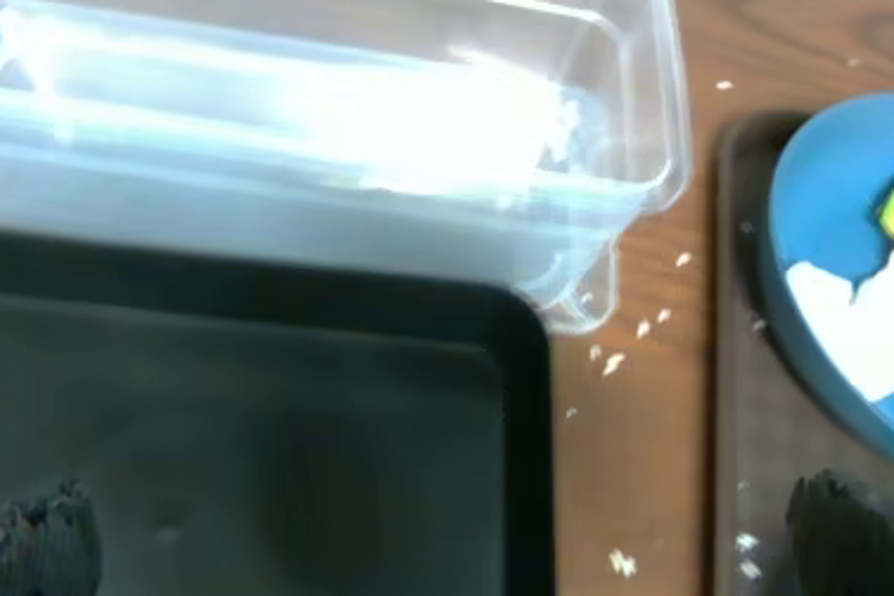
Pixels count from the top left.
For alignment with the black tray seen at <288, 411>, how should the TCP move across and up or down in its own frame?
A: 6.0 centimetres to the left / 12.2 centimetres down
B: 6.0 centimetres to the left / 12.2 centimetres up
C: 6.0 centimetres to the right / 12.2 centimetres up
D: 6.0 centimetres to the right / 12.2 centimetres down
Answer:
A
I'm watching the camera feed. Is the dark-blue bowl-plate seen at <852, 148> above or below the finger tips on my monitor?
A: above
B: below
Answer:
A
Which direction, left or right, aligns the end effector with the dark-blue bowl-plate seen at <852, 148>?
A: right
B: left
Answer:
A
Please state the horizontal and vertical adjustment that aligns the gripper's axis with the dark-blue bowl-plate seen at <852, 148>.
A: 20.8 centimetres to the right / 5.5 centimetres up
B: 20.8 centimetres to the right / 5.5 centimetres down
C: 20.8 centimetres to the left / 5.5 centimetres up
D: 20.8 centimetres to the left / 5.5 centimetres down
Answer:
B
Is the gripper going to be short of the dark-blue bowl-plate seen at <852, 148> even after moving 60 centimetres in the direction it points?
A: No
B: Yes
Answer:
A
